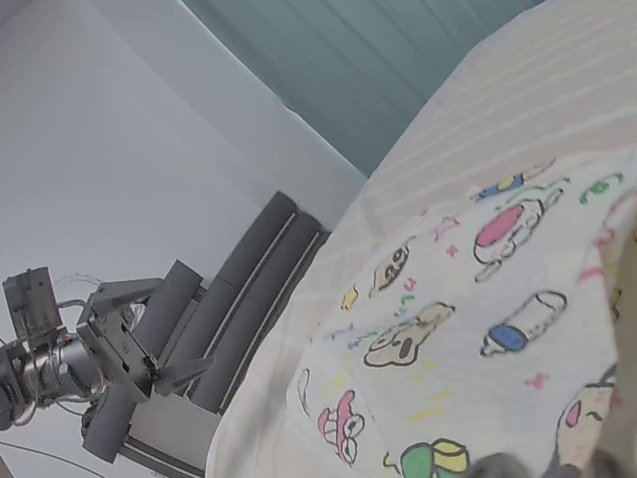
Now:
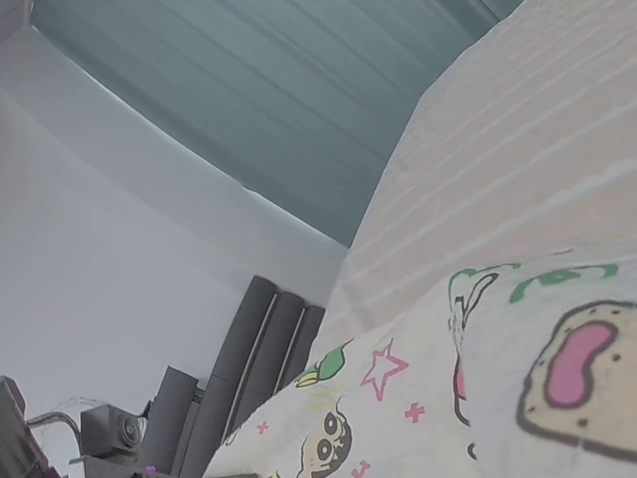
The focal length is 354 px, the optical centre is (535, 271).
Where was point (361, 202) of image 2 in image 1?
[394, 142]
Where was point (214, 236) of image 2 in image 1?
[247, 147]
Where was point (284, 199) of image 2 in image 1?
[321, 125]
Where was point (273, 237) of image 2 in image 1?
[303, 159]
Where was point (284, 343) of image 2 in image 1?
[292, 261]
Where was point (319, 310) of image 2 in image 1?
[332, 237]
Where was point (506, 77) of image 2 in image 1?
[553, 37]
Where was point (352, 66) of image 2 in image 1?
[413, 8]
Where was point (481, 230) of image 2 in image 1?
[495, 154]
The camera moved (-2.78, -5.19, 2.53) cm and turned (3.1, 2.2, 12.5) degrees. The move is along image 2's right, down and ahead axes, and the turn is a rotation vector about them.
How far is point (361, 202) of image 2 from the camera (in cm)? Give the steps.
Same point in image 1: (394, 142)
Lens distortion: too large to triangulate
Depth by eye ≈ 192.3 cm
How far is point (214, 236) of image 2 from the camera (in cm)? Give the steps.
Same point in image 1: (247, 147)
Lens distortion: too large to triangulate
Depth by eye ≈ 149.9 cm
